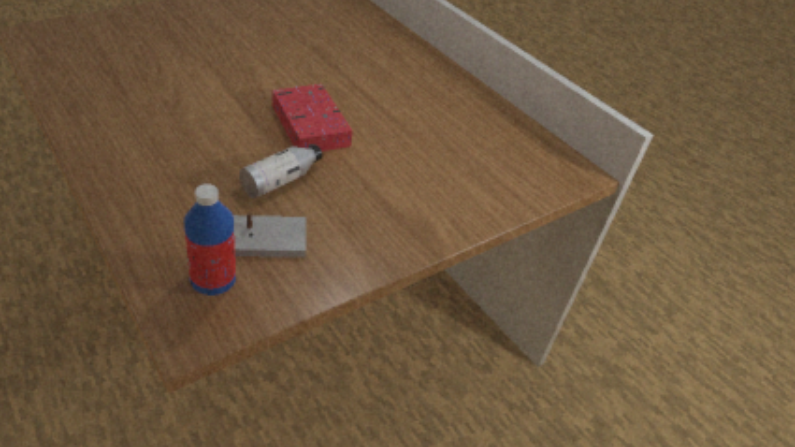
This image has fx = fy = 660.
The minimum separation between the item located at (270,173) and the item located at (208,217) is 6 in.
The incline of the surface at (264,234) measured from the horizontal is 0°.
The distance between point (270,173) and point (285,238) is 5 in.
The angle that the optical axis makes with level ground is 42°.
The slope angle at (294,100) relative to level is 0°.
